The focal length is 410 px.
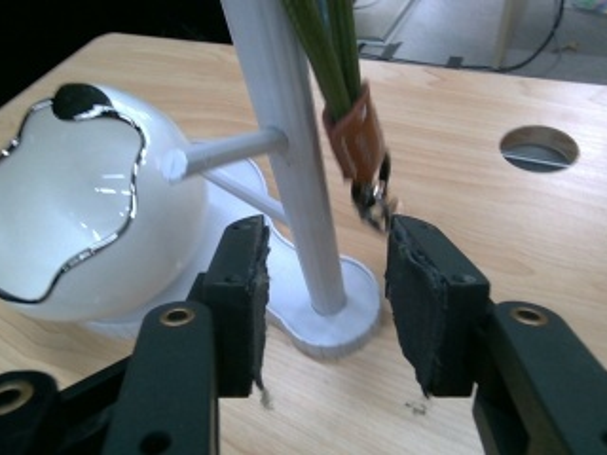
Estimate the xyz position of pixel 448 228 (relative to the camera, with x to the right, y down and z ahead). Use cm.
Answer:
(9.2, 0.1, 26.2)

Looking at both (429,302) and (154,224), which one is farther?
(154,224)

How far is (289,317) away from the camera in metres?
0.23

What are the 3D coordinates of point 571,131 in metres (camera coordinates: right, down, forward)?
(0.190, -0.068, 0.294)

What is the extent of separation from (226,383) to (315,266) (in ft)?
0.39

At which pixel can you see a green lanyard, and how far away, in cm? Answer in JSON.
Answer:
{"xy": [329, 36], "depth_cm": 10.9}

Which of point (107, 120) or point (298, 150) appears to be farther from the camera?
point (107, 120)

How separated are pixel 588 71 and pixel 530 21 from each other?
0.32m

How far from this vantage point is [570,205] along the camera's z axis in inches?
10.10

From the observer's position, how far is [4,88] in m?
0.92

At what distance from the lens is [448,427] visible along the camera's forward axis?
0.19m

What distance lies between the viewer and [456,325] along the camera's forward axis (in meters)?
0.07

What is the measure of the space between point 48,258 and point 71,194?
1.76 inches

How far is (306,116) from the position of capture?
12.7cm

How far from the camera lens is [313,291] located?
21.0 centimetres

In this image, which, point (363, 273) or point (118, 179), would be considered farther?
point (118, 179)

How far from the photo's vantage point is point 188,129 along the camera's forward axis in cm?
37.9
